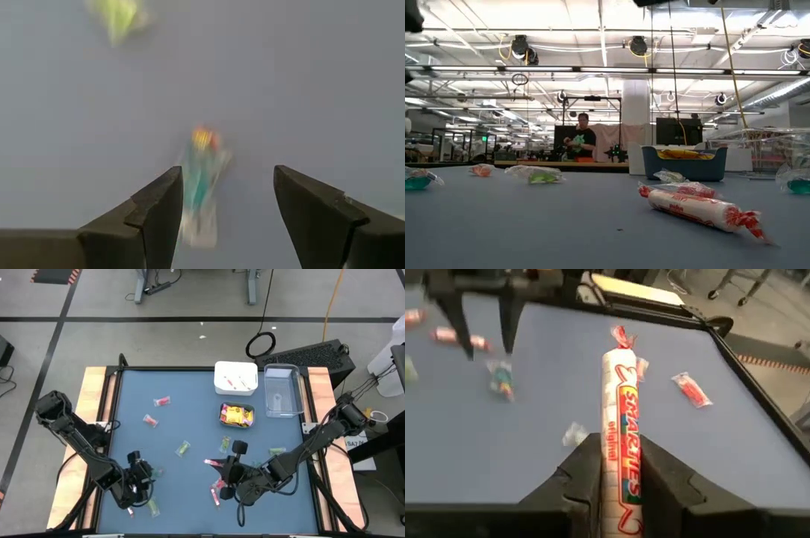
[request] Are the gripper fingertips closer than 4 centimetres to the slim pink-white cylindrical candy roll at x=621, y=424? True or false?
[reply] True.
